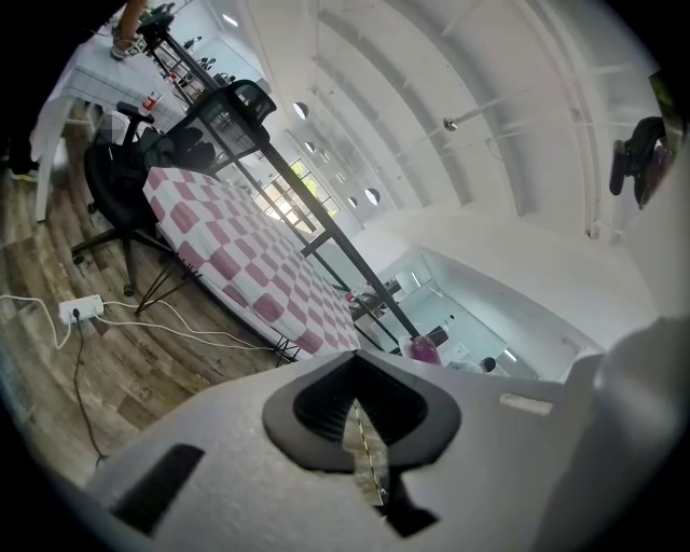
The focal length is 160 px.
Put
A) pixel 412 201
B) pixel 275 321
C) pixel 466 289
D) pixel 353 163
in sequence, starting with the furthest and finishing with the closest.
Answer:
pixel 353 163 → pixel 412 201 → pixel 466 289 → pixel 275 321

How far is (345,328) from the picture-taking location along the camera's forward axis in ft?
2.77

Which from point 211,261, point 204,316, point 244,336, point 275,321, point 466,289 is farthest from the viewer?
point 466,289

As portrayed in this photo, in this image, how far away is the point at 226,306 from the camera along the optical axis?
1.05 m

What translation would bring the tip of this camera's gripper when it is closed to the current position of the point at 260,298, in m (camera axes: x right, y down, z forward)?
(-0.271, 0.016, 0.338)

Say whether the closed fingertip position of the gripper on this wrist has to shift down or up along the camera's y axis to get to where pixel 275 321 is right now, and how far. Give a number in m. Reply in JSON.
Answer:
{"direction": "down", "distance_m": 0.096}

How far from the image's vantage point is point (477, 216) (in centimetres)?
273.9

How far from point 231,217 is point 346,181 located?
6.48m

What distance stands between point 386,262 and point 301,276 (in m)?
3.48

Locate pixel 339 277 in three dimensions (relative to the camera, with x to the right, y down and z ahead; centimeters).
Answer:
(-7.5, 2.3, 125.6)

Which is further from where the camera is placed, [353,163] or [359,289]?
[353,163]

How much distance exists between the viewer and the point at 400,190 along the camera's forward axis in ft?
15.34

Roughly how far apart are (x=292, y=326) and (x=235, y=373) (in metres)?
0.79

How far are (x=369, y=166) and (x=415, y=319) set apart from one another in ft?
16.63

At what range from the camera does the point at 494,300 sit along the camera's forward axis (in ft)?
9.15

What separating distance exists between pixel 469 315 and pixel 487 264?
7.014 feet

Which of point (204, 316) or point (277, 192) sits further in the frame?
point (277, 192)

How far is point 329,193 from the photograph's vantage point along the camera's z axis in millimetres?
6151

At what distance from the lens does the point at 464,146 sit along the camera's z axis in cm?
218.3

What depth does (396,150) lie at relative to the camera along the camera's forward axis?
359.9cm

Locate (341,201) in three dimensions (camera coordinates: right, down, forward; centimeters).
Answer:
(-30.4, -298.2, 624.8)

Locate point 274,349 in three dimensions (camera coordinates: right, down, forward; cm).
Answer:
(-61.7, 62.5, 121.6)

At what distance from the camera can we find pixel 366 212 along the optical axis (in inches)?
248.42

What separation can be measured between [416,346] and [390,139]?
490.4 cm

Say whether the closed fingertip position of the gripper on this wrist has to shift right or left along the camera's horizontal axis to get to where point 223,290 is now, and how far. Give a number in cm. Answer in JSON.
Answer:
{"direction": "left", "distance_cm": 38.1}

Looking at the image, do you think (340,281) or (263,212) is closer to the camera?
(263,212)

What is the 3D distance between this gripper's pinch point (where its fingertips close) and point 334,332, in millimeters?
627
